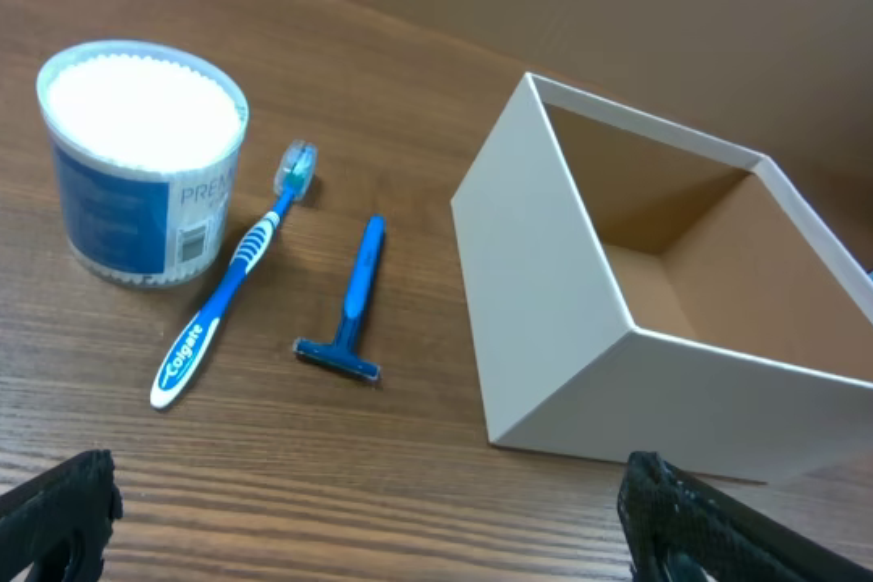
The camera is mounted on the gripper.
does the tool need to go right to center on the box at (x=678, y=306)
yes
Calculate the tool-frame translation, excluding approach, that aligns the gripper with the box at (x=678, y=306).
Go 0.225 m right and 0.106 m down.
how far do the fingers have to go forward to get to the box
0.270 m in the pointing direction.
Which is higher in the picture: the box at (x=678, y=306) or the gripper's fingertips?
In the picture, the box at (x=678, y=306) appears higher than the gripper's fingertips.
